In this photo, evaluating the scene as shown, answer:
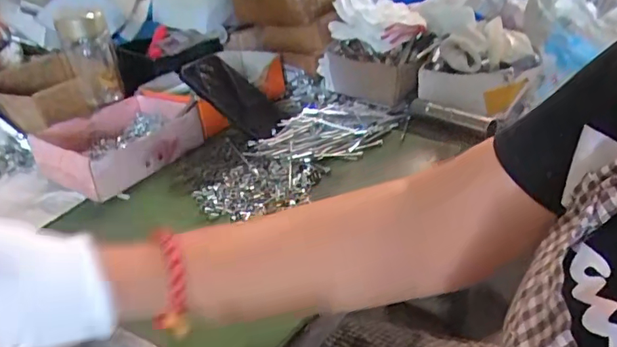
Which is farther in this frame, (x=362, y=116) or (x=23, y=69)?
(x=23, y=69)

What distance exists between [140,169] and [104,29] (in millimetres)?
204

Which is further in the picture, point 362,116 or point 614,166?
point 362,116

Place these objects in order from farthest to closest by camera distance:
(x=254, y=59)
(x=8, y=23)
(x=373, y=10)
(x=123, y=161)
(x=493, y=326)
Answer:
(x=8, y=23)
(x=254, y=59)
(x=373, y=10)
(x=493, y=326)
(x=123, y=161)

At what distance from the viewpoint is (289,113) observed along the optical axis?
2.390 feet

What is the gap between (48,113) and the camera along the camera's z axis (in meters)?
0.684

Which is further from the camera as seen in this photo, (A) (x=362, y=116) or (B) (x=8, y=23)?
(B) (x=8, y=23)

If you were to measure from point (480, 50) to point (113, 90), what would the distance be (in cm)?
52.6

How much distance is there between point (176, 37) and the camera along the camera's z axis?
80.2 cm

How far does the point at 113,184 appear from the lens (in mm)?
576

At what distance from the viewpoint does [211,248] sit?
28.6 centimetres

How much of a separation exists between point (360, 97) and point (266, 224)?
442 millimetres

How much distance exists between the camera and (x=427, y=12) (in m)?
0.738

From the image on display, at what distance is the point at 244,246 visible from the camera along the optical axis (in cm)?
30.0

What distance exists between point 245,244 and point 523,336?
163 mm

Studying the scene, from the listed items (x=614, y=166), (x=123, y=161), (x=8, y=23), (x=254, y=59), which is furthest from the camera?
(x=8, y=23)

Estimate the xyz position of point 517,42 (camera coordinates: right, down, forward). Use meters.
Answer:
(0.303, -0.190, 0.707)

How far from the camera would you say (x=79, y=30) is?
2.059 ft

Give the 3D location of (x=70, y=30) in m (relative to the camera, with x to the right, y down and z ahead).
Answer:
(-0.303, -0.182, 0.622)

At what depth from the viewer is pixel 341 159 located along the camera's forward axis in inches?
23.70

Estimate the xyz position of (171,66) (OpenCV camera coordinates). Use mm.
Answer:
(-212, -165, 755)

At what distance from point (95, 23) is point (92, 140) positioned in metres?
0.152

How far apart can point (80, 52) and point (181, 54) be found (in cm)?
17.3
